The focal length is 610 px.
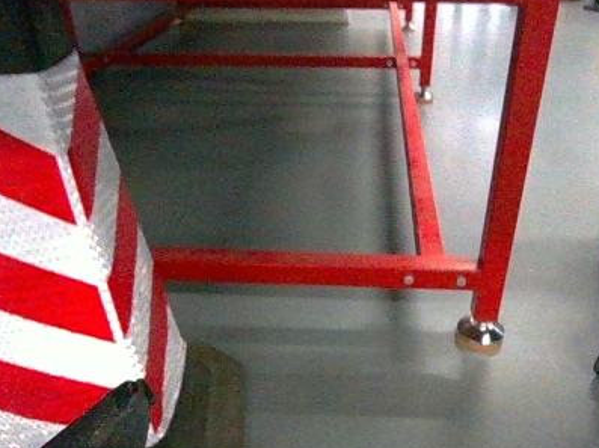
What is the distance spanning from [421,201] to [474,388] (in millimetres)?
374

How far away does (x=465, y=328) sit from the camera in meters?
0.981

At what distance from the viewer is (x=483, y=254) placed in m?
0.896

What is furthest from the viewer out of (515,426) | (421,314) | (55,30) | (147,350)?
(421,314)

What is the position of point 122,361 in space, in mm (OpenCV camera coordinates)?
(-183, 144, 633)

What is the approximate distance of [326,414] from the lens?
2.799 feet

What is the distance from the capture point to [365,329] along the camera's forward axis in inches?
40.12

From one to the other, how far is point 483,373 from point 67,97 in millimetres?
696

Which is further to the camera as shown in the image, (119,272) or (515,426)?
(515,426)

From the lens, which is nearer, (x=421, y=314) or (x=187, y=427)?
(x=187, y=427)

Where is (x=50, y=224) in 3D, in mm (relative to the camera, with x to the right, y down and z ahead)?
(-229, 1, 572)

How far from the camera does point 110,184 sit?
653 mm

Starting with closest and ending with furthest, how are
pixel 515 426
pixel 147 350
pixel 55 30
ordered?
1. pixel 55 30
2. pixel 147 350
3. pixel 515 426

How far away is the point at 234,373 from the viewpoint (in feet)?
2.910

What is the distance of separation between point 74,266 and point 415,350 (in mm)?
577

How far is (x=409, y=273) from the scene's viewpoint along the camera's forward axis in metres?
0.918

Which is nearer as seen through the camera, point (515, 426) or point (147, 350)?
point (147, 350)

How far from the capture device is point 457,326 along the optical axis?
3.288ft

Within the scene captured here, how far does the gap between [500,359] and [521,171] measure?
0.316m

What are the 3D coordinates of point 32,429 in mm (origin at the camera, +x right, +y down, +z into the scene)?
(-283, 219, 647)

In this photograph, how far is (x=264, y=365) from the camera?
3.107 feet

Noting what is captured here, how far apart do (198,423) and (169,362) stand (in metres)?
0.102

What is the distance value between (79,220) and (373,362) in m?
0.539
